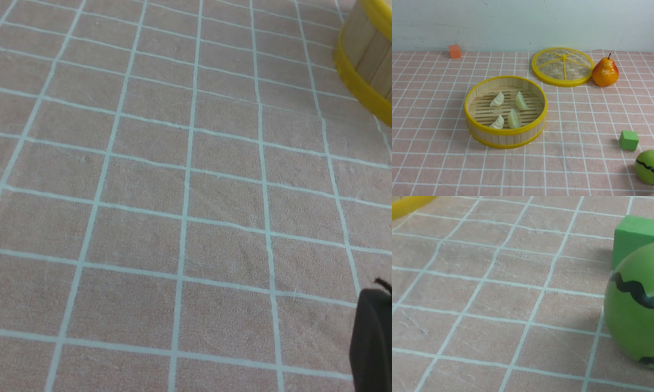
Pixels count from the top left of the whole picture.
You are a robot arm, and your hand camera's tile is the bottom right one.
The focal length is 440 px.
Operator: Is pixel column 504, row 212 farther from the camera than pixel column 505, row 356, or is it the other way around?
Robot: pixel column 504, row 212
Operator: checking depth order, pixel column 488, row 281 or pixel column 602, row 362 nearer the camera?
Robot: pixel column 602, row 362
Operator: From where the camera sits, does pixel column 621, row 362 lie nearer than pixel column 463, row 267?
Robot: yes
